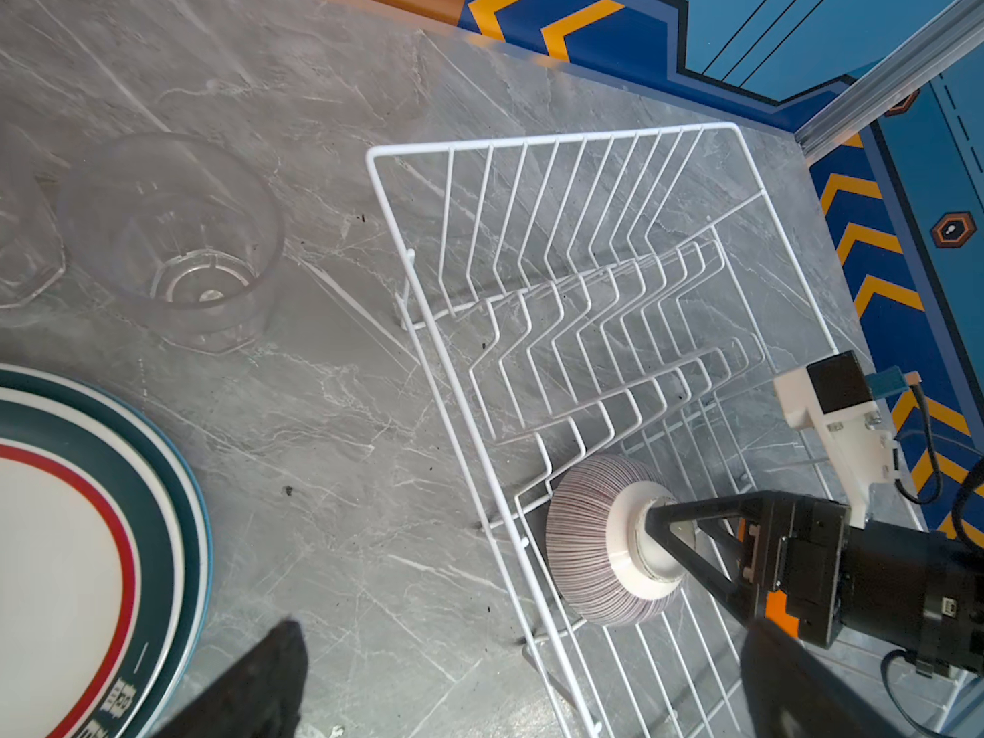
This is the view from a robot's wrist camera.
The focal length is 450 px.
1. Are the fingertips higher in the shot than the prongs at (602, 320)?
No
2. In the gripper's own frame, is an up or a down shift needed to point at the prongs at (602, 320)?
Down
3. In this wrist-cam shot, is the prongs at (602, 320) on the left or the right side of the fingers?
Right
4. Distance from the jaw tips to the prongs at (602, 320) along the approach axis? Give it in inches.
13.4 inches
